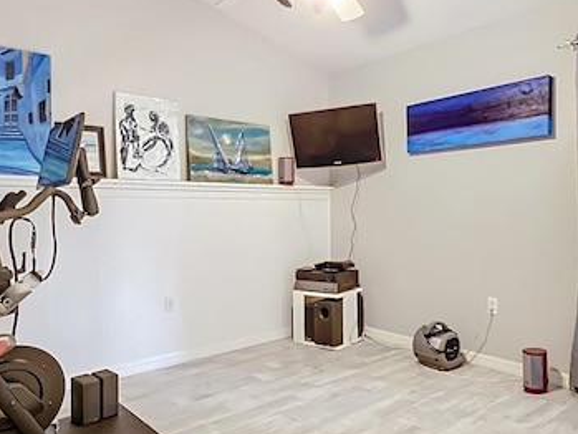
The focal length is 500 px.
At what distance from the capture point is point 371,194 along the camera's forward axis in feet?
14.4

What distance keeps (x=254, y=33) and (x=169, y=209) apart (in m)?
1.71

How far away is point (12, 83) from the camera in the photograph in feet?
10.5

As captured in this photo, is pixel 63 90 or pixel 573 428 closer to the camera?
pixel 573 428

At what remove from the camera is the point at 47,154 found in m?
2.51

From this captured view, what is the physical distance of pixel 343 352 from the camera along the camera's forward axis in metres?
4.01

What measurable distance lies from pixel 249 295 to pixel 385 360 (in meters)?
1.23

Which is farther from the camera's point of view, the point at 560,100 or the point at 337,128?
the point at 337,128

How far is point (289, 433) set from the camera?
2578 mm

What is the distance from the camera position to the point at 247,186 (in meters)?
4.19

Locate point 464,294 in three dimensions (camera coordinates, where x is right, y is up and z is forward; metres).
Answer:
(1.32, -0.57, 3.70)

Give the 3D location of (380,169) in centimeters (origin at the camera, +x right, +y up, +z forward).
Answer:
(79, 41, 431)

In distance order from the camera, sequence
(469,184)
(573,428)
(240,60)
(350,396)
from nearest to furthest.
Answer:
(573,428) < (350,396) < (469,184) < (240,60)

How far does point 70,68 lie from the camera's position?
3433 millimetres

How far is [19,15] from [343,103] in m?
2.62

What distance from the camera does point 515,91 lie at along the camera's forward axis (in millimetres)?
3327

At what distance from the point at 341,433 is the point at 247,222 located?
2071mm

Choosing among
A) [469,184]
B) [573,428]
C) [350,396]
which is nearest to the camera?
[573,428]

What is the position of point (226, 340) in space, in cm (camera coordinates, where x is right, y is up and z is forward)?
(-50, -100, 411)

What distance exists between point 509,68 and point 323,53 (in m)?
1.66

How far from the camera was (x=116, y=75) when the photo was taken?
363 centimetres

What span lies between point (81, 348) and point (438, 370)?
242cm
